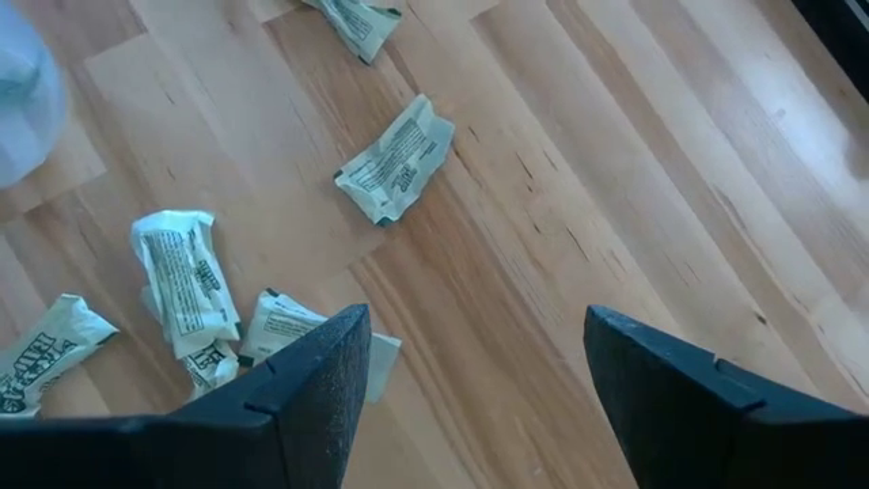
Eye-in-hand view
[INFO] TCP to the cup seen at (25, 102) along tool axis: 92mm
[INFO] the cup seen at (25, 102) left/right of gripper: left
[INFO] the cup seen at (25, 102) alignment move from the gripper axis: left: 181mm and up: 48mm
